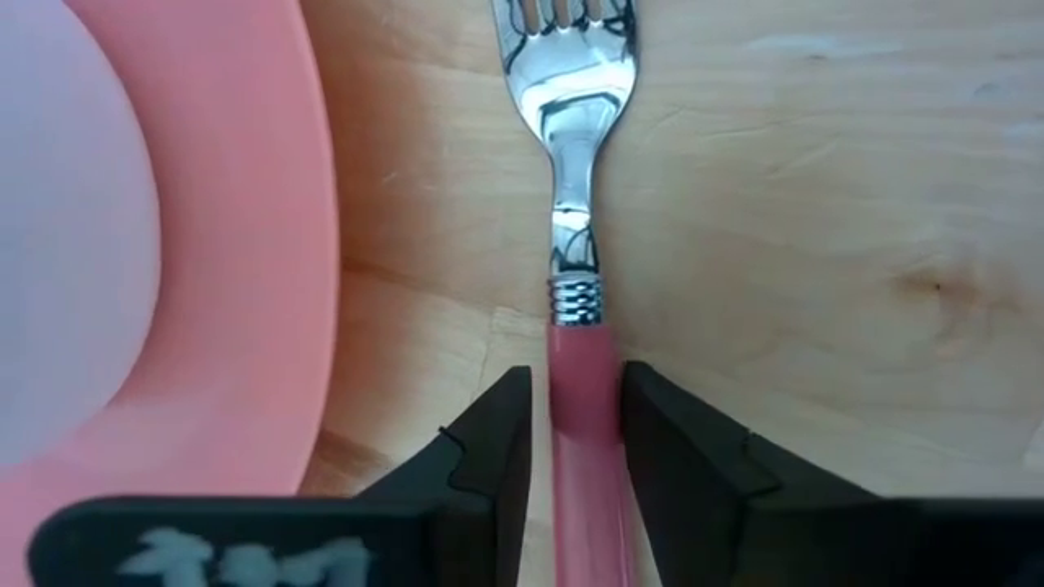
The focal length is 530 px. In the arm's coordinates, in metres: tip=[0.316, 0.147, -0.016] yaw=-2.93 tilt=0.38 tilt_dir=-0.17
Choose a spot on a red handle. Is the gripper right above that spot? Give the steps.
Red handle: at (592, 483)
Going straight down, the gripper lands at: (575, 384)
Error right in the picture: about 0.008 m
Error up in the picture: about -0.013 m
Picture right, in the arm's axes = (cos(yaw), sin(yaw)) = (cos(-2.93), sin(-2.93)) = (-0.978, -0.210)
Picture up, in the arm's axes = (-sin(yaw), cos(yaw)) = (0.210, -0.978)
Move = error right * picture right + error up * picture up = 0.008 * (-0.978, -0.210) + (-0.013) * (0.210, -0.978) = (-0.011, 0.011) m
New position = tip + move = (0.316, 0.147) + (-0.011, 0.011) = (0.305, 0.158) m
Distance to move = sqrt((-0.011)^2 + 0.011^2) = 0.016 m
Lined up (within 0.02 m)? 0.016 < 0.02, so yes
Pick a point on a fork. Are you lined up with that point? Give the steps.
Fork: at (571, 59)
Going straight down, the gripper lands at: (575, 384)
Error right in the picture: about 0.001 m
Error up in the picture: about 0.061 m
Picture right, in the arm's axes = (cos(yaw), sin(yaw)) = (cos(-2.93), sin(-2.93)) = (-0.978, -0.210)
Picture up, in the arm's axes = (-sin(yaw), cos(yaw)) = (0.210, -0.978)
Move = error right * picture right + error up * picture up = 0.001 * (-0.978, -0.210) + 0.061 * (0.210, -0.978) = (0.012, -0.060) m
New position = tip + move = (0.316, 0.147) + (0.012, -0.060) = (0.328, 0.087) m
Distance to move = sqrt(0.012^2 + (-0.060)^2) = 0.061 m
Lined up (within 0.02 m)? 0.061 >= 0.02, so no
